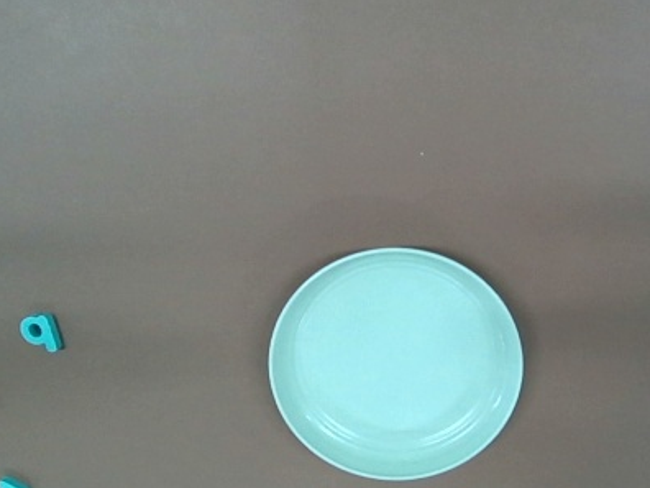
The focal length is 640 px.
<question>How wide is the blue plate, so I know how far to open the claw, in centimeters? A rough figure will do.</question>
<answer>approximately 20 centimeters</answer>
